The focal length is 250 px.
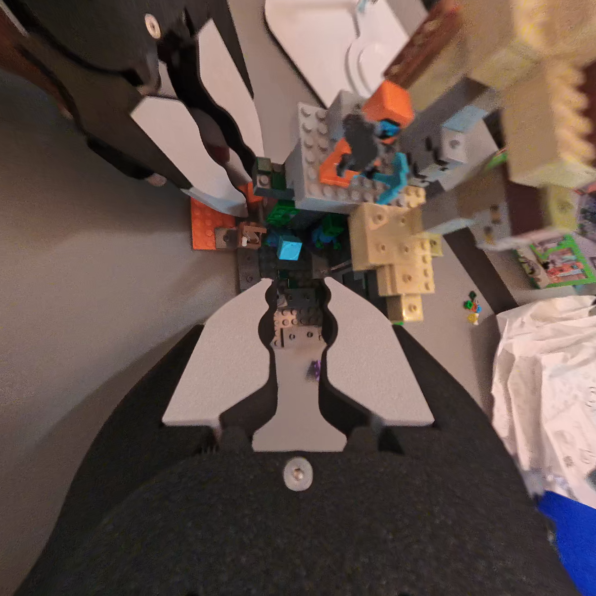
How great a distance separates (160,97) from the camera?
120 millimetres

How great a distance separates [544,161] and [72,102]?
17.0 centimetres

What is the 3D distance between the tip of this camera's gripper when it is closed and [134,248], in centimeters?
12.0

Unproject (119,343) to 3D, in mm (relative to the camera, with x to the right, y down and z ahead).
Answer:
(-119, 30, 166)

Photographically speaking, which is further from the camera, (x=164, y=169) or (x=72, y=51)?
(x=164, y=169)

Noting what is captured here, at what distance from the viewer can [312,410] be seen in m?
0.214

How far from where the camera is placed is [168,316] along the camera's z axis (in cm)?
17.8

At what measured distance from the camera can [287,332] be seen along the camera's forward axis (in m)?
0.206

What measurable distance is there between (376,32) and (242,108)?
0.241m

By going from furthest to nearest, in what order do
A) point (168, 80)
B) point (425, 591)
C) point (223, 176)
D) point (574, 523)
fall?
1. point (574, 523)
2. point (168, 80)
3. point (223, 176)
4. point (425, 591)

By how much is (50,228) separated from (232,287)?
117mm

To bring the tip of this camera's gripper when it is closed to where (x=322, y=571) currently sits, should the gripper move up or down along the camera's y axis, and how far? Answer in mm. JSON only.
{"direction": "down", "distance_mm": 51}

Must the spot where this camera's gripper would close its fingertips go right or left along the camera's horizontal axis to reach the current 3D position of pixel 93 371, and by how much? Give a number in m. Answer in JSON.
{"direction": "left", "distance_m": 0.130}

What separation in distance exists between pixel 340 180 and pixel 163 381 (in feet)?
0.373

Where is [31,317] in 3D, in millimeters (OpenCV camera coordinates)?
(-160, 12, 150)

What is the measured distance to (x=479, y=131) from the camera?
0.346m

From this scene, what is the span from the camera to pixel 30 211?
153mm

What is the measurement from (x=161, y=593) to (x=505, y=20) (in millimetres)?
149

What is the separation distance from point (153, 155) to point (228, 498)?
0.146 m

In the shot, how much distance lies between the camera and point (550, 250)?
32.1 centimetres

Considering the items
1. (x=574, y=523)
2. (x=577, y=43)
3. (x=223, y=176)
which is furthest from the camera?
(x=574, y=523)

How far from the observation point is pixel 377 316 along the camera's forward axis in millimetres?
99

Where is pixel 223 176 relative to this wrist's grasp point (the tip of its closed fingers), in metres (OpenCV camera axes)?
(-0.047, -0.069, 0.015)

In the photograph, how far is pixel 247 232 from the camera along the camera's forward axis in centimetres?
17.5

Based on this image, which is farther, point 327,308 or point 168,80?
point 168,80

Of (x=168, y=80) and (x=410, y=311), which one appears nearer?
(x=410, y=311)

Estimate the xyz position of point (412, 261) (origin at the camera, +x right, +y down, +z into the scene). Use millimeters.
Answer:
(64, -20, 140)
